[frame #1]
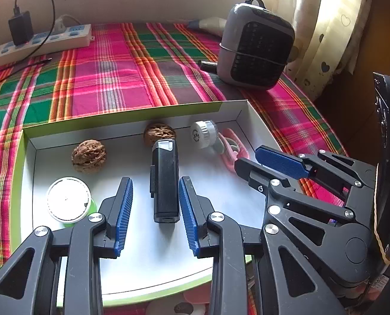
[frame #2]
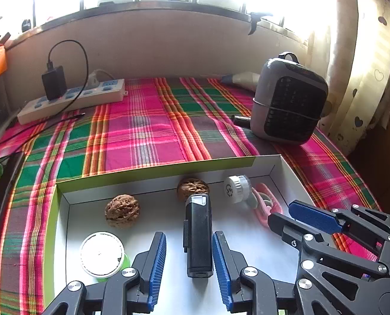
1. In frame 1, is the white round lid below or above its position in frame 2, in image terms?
Above.
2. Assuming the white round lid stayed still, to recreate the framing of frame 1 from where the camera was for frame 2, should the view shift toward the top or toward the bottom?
Toward the bottom.
